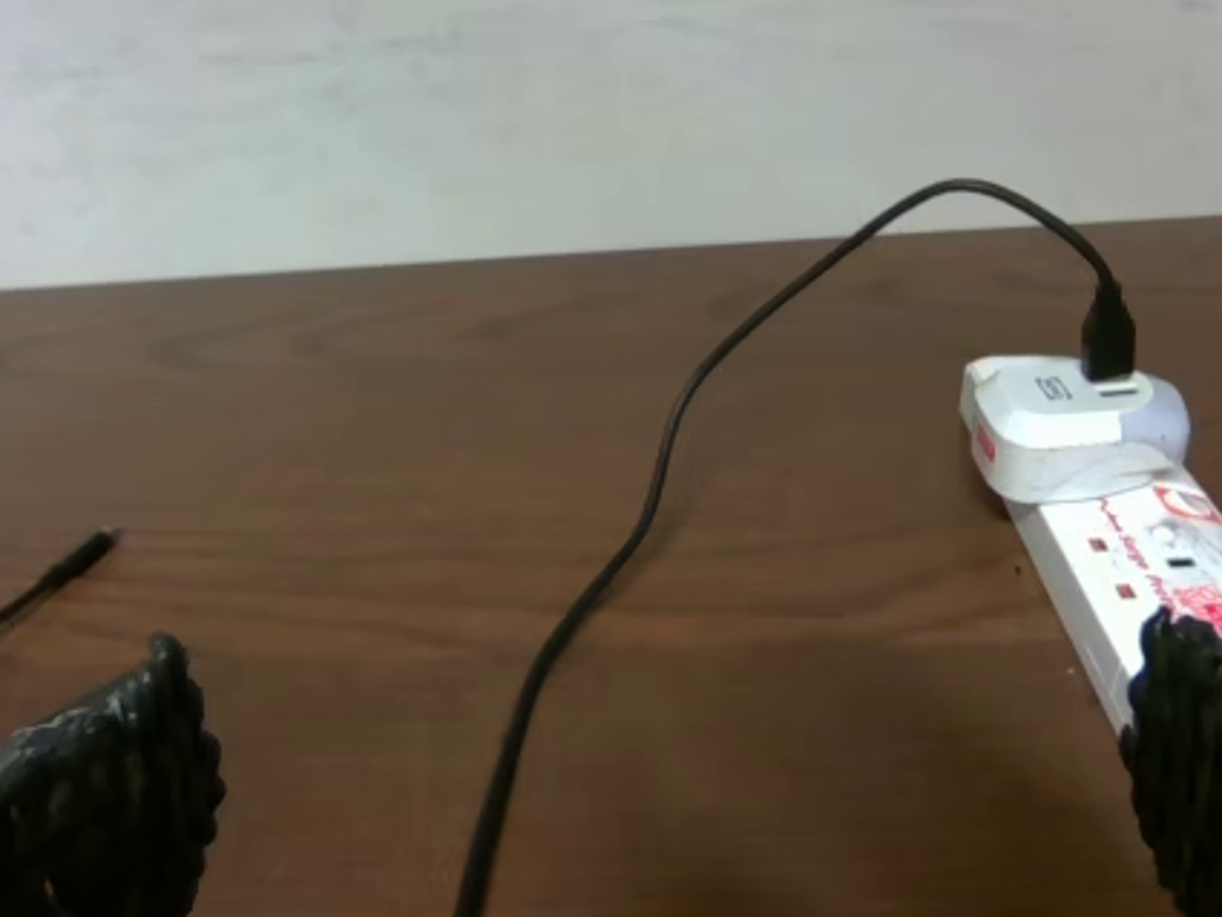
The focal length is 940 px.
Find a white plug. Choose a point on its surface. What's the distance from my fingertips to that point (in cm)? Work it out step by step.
Where the fingertips would meet: pixel (648, 737), depth: about 9.5 cm
White plug: pixel (1076, 438), depth: about 31.7 cm
Forward = object depth - fingertip depth = 31.7 - 9.5 = 22.2 cm
Right of the fingertips: about 14.5 cm
Down from the fingertips: about -2.0 cm
Straight-line distance = sqrt(forward^2 + right^2 + down^2) = sqrt(22.2^2 + 14.5^2 + (-2.0)^2) = 26.6 cm
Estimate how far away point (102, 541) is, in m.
0.39
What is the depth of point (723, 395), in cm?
45.3
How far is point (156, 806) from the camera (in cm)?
8.4
